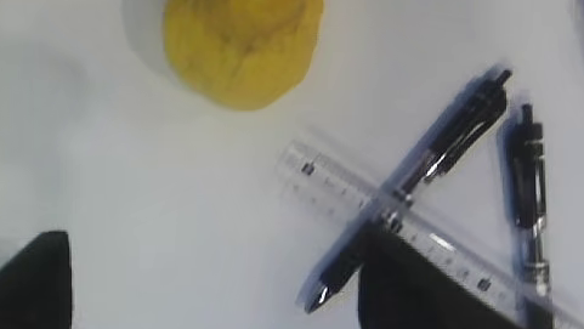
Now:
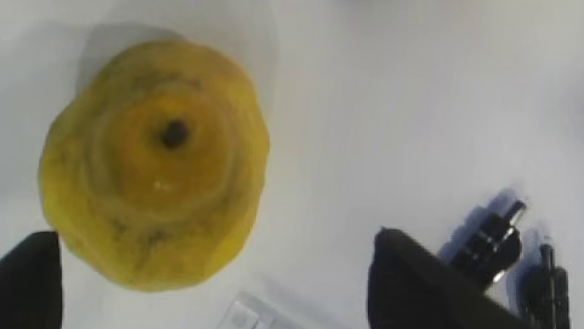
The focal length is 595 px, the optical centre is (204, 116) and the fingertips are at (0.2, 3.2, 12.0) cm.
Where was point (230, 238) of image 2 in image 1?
[294, 64]
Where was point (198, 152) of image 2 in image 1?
out of view
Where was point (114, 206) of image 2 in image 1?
[223, 20]
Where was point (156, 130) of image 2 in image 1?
out of view
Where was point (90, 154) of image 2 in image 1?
out of view
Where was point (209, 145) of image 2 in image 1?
out of view
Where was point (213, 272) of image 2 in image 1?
[281, 93]
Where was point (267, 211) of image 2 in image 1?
[317, 72]
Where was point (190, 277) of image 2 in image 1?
[266, 90]
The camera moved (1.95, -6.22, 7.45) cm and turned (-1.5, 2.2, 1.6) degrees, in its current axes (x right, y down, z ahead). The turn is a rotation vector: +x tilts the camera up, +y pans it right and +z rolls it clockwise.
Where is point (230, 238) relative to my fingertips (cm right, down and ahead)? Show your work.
Match in image 1: (294, 64)
Lens distortion: small
With the camera's turn undone = (294, 64) rotated by (1.5, -2.2, -1.6) degrees = (269, 46)
Shift in y = 46 − 238 = -192 px
Pixels from centre = 46 − 116 = -70 px
Depth = (focal length × move down − pixels from centre × move ahead) ÷ shift = (595 × (-6.22) − (-70) × 7.45) ÷ (-192) = (-3700.9 − (-521.5)) ÷ (-192) = -3179.4 ÷ (-192) = 16.6 cm
Right of the camera = (x − centre x) × depth ÷ focal length = (230 − 204) × 16.6 ÷ 595 = 0.7 cm
Down from the camera = (y − centre y) × depth ÷ focal length = (238 − 116) × 16.6 ÷ 595 = 3.4 cm
From the fingertips = (right, down, depth) − fingertips = (0.7, 3.4, 16.6) − (0.2, 3.2, 12.0) = (0.5, 0.2, 4.6) cm
Between the fingers? no
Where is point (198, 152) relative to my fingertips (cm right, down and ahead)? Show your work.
Match in image 1: out of view, so can't triangulate
Depth by eye ≈ 12.9 cm
Right of the camera = (x − centre x) × depth ÷ focal length = (198 − 204) × 12.9 ÷ 595 = -0.1 cm
Down from the camera = (y − centre y) × depth ÷ focal length = (152 − 116) × 12.9 ÷ 595 = 0.8 cm
From the fingertips = (right, down, depth) − fingertips = (-0.1, 0.8, 12.9) − (0.2, 3.2, 12.0) = (-0.3, -2.4, 0.9) cm
Between the fingers? no
